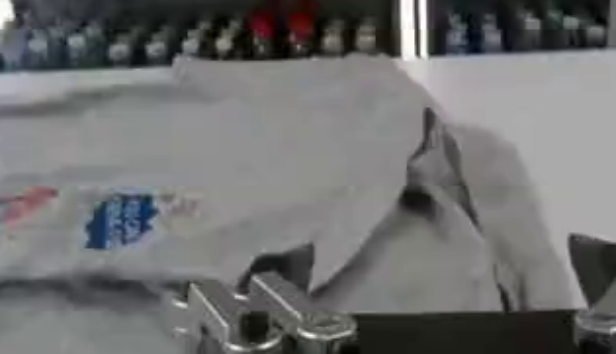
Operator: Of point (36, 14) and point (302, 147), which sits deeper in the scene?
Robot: point (36, 14)
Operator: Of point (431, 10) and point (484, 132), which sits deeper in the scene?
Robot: point (431, 10)
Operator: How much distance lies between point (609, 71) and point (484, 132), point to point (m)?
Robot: 0.17
